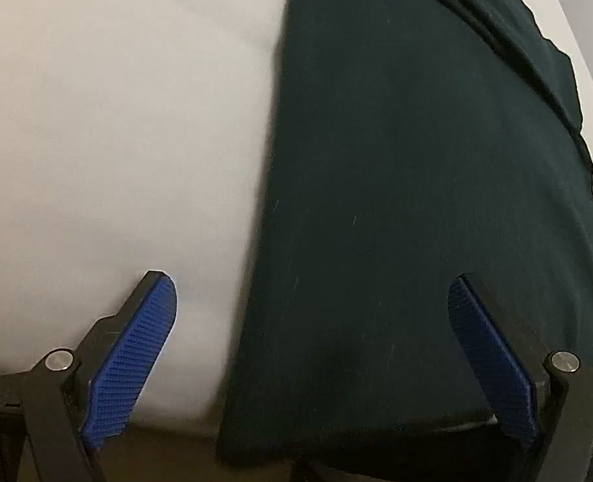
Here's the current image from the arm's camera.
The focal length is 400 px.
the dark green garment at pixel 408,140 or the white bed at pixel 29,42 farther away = dark green garment
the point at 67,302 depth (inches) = 5
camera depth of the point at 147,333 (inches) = 4
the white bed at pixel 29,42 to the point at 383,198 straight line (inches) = 7
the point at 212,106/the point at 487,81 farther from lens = point at 487,81
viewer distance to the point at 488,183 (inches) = 10
